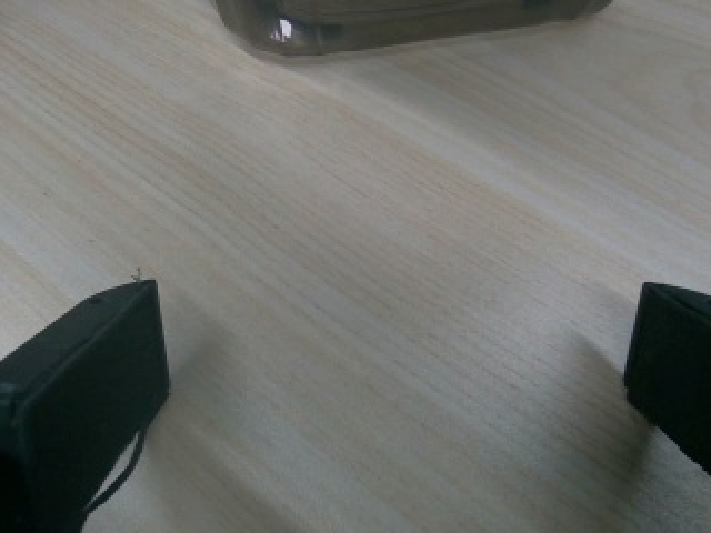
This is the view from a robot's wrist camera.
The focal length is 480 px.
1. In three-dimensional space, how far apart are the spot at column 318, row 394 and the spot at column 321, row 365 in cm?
0.6 cm
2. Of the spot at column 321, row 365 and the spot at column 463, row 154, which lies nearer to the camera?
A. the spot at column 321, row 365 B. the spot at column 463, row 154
A
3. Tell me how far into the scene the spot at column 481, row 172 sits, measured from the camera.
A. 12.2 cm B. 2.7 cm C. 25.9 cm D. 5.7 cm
A
